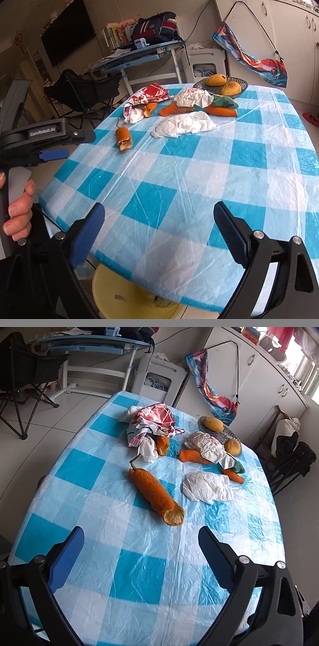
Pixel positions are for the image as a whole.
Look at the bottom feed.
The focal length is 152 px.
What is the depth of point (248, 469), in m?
0.327
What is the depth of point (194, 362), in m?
0.736
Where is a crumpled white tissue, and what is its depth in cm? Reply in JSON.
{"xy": [206, 486], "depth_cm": 22.3}
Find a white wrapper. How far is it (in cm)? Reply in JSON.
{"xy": [208, 445], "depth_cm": 26.2}
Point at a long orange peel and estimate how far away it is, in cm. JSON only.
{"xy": [156, 496], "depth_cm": 18.3}
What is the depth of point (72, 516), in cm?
15.6
